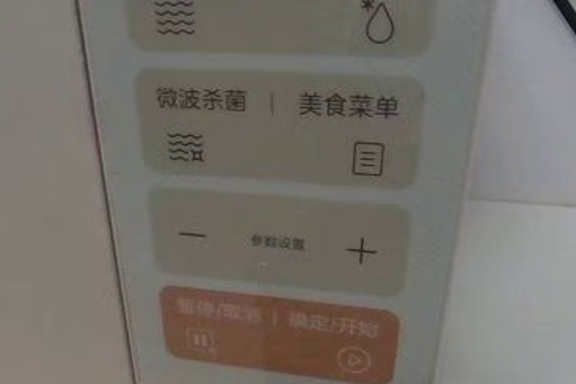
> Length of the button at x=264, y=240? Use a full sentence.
The longest side of the button at x=264, y=240 is approximately 58 mm.
